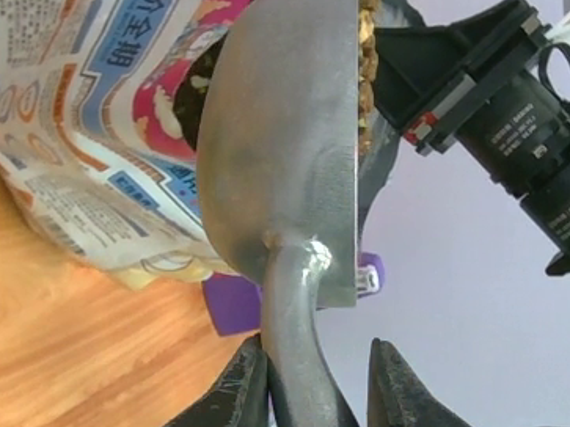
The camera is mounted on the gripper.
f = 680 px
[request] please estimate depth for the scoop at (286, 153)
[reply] Roughly 15.9 centimetres.
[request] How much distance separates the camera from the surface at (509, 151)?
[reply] Depth: 38.3 centimetres.
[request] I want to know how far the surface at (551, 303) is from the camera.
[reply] About 84.8 centimetres from the camera.
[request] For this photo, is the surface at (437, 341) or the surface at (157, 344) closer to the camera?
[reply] Going with the surface at (157, 344).
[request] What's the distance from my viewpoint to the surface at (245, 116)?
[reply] It's 16.8 centimetres away.
